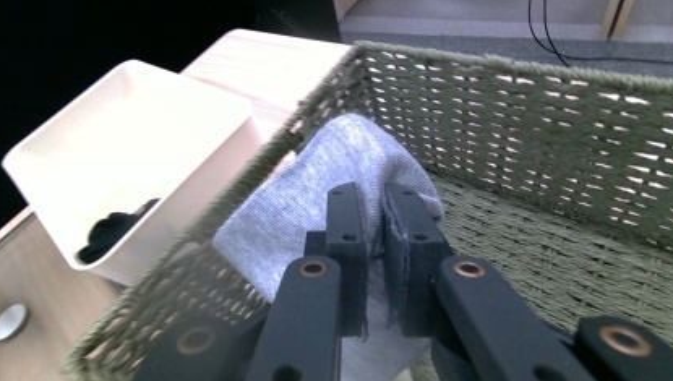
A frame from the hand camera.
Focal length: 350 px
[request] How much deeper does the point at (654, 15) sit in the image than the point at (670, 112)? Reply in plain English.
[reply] 99.8 cm farther.
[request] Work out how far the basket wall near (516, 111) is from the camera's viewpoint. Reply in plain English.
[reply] Around 21.5 cm.
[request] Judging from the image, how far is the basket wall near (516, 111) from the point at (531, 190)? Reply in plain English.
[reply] Roughly 7.3 cm in a straight line.
